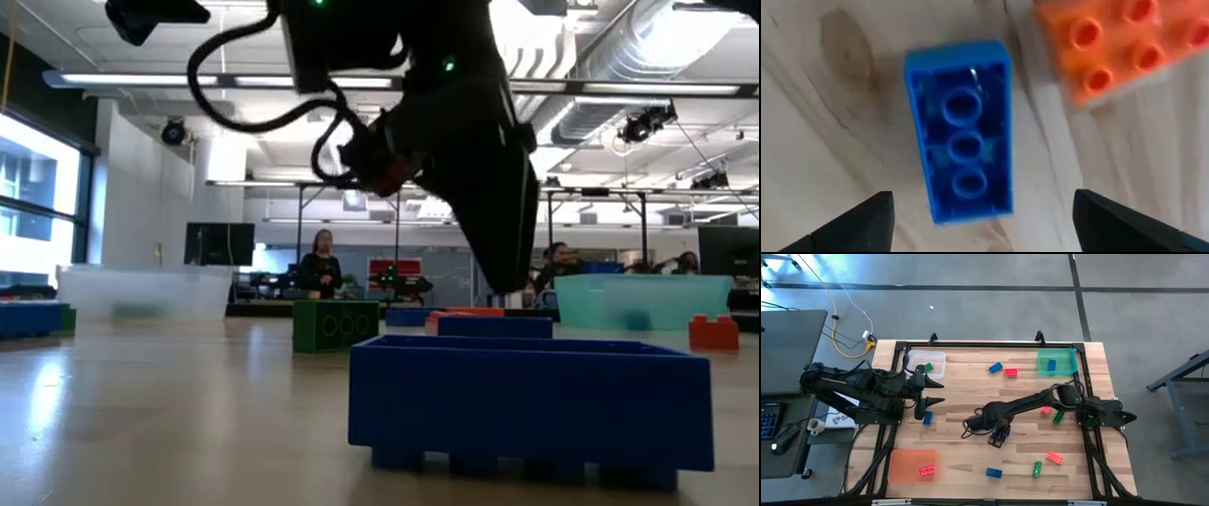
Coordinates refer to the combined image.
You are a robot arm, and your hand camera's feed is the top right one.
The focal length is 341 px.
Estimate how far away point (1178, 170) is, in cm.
16.3
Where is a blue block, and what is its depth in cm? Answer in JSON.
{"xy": [960, 132], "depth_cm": 11.3}
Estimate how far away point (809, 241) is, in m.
0.072
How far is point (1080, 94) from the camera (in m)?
0.115
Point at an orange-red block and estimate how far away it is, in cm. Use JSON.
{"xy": [1153, 24], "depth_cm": 10.5}
